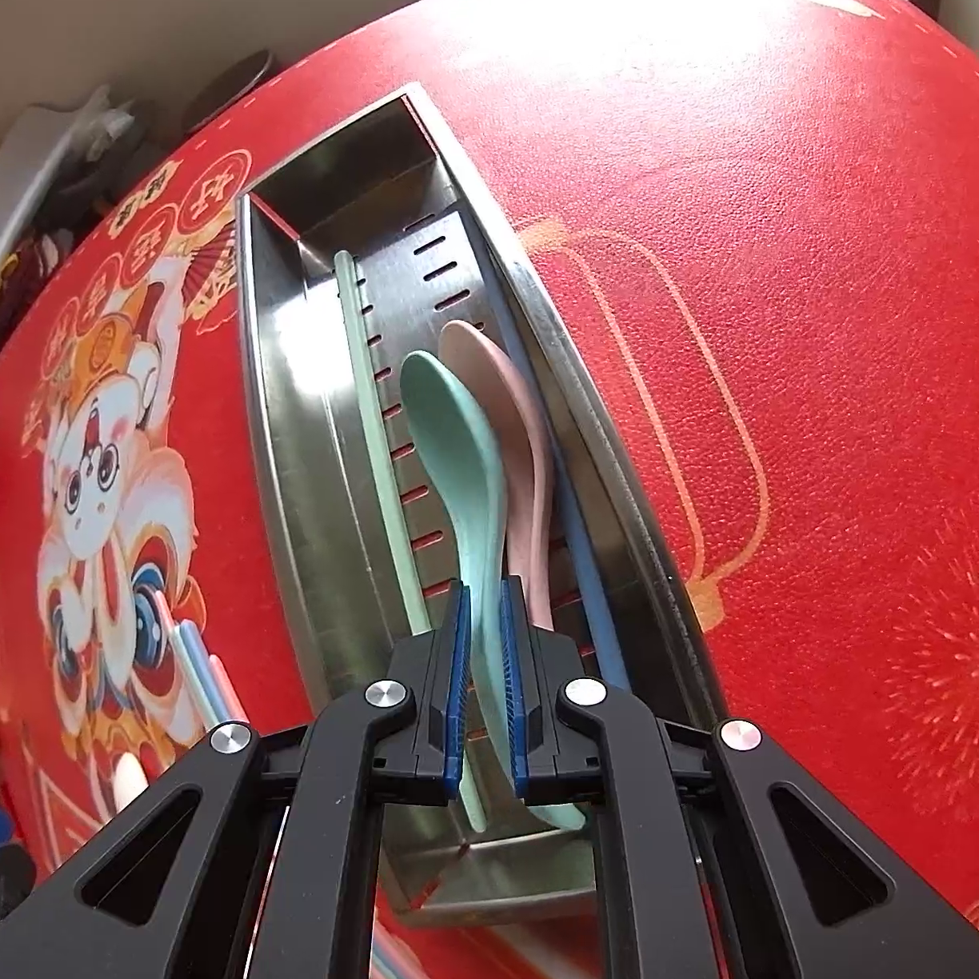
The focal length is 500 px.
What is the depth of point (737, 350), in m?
0.137
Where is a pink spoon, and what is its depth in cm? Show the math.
Location: (530, 462)
Edges: (473, 327), (550, 573)
Apparent size = √((550 − 473)² + (573 − 327)²) = 258 px
Actual size ≈ 6.7 cm
Depth = focal length × actual size ÷ apparent size = 500 × 6.7 ÷ 258 = 13.0 cm
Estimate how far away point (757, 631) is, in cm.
11.9
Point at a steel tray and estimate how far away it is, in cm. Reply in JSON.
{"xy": [298, 462], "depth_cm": 14.7}
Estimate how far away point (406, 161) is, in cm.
19.2
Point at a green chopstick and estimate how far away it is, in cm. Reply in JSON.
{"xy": [370, 398], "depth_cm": 17.1}
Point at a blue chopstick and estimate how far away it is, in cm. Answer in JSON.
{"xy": [590, 582], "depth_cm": 12.5}
